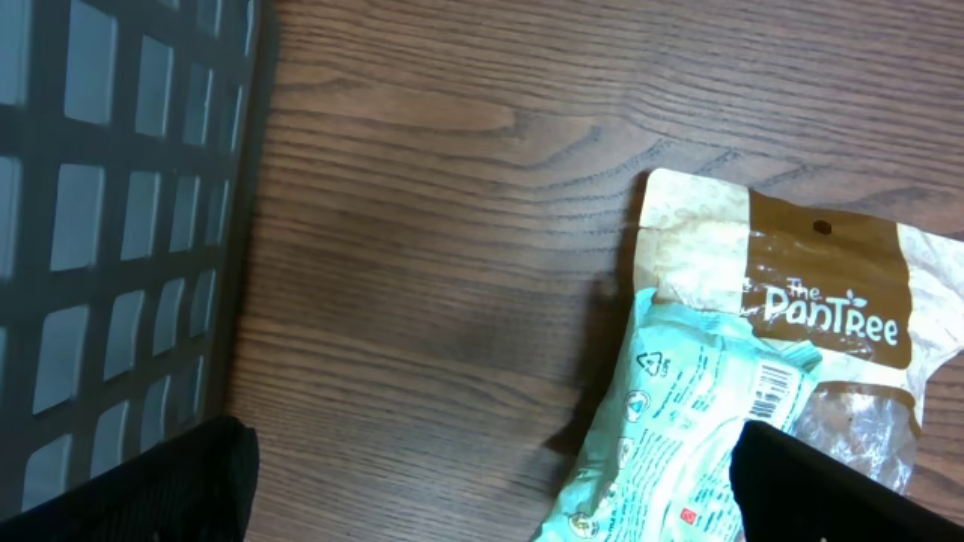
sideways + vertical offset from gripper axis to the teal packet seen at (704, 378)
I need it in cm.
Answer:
Go 8.2 cm to the right and 4.2 cm down.
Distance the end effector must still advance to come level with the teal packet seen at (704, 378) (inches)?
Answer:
2.9 in.
